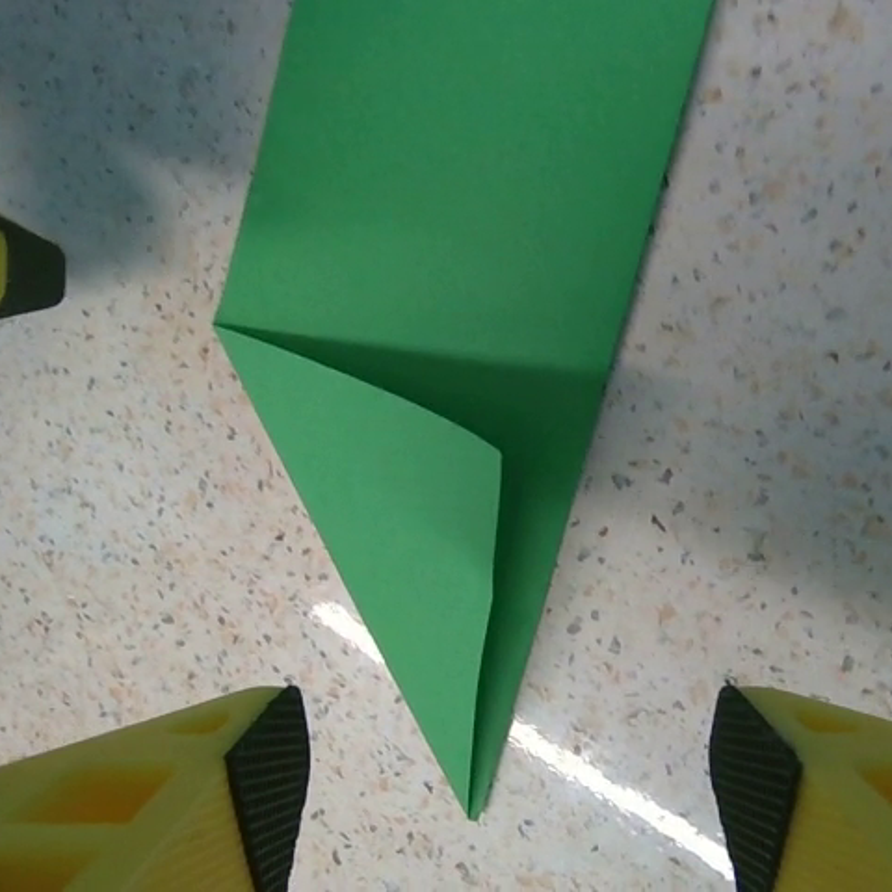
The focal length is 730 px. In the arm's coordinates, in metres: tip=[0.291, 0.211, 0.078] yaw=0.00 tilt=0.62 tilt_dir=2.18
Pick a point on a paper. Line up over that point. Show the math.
Paper: pixel (465, 157)
Going straight down, the gripper lands at: (631, 622)
Offset right in the image ≈ -0.036 m
Offset up in the image ≈ 0.107 m
Image right, in the arm's axes = (cos(yaw), sin(yaw)) = (cos(0.00), sin(0.00)) = (1.000, 0.000)
Image up, in the arm's axes = (-sin(yaw), cos(yaw)) = (0.000, 1.000)
Move = offset right × image right + offset up × image up = -0.036 × (1.000, 0.000) + 0.107 × (0.000, 1.000) = (-0.036, 0.107) m
Target = tip + move = (0.291, 0.211) + (-0.036, 0.107) = (0.255, 0.318) m
Length of the move = √((-0.036)² + 0.107²) = 0.113 m
Lined up to begin with (within 0.02 m)? 0.113 ≥ 0.02, so no
